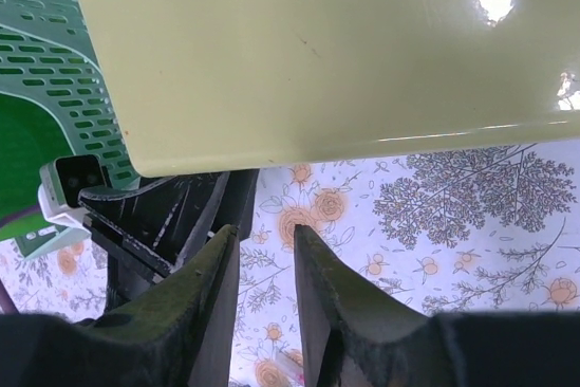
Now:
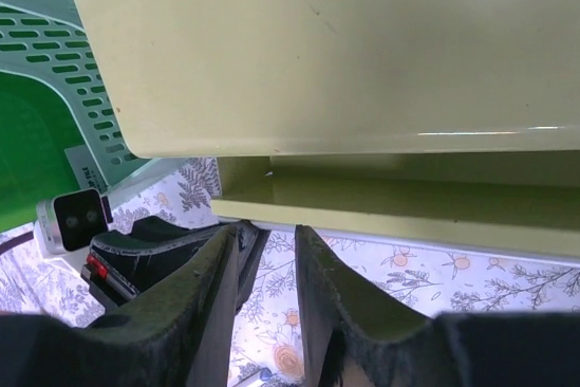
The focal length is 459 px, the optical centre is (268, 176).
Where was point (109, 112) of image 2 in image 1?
[100, 134]
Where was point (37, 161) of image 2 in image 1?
[30, 177]
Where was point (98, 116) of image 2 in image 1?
[89, 138]
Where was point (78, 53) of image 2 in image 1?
[71, 79]
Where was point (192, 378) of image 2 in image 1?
on the gripper
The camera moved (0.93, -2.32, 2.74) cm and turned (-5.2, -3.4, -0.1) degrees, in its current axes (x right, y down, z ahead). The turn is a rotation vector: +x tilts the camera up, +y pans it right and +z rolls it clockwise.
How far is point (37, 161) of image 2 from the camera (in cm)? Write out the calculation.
In image 1: (30, 177)
Lens distortion: small
Without the rotation = (30, 177) rotated by (5.2, 3.4, 0.1) degrees = (63, 135)
Shift in x = 63 − 37 = 26 px
Pixels from centre = 63 − 268 = -205 px
Depth = (focal length × move right − pixels from centre × move ahead) ÷ shift = (459 × 0.93 − (-205) × 2.74) ÷ 26 = (426.87 − (-561.7)) ÷ 26 = 988.57 ÷ 26 = 38.0 cm
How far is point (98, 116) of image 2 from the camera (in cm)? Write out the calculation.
In image 1: (89, 138)
Lens distortion: small
Without the rotation = (89, 138) rotated by (5.2, 3.4, 0.1) degrees = (118, 97)
Shift in x = 118 − 98 = 20 px
Pixels from centre = 118 − 268 = -150 px
Depth = (focal length × move right − pixels from centre × move ahead) ÷ shift = (459 × 0.93 − (-150) × 2.74) ÷ 20 = (426.87 − (-411)) ÷ 20 = 837.87 ÷ 20 = 41.9 cm
